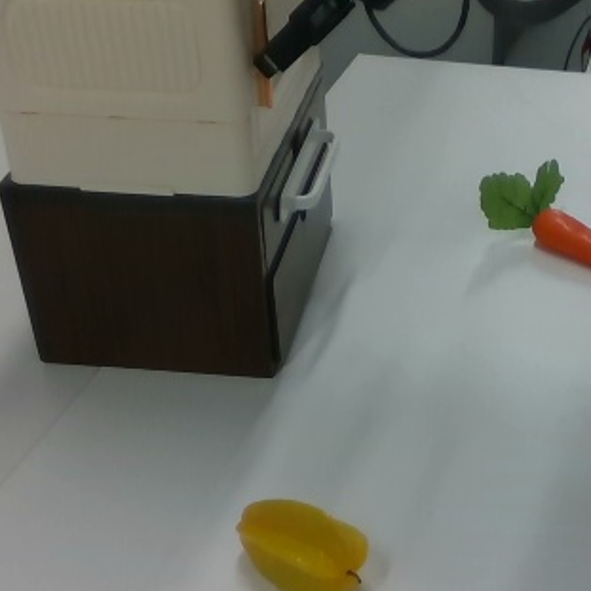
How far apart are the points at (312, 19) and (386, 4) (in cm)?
7.2
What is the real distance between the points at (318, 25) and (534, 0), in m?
0.210
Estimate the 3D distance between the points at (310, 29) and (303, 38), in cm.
1.4
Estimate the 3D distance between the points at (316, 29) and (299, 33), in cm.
2.1
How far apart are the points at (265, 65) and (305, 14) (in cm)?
8.5
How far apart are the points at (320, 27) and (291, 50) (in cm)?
4.7
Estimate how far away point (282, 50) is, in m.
1.019
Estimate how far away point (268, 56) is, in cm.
104.3
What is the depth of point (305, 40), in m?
0.995
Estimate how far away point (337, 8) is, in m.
0.992
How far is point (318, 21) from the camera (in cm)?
98.1
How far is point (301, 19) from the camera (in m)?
0.980
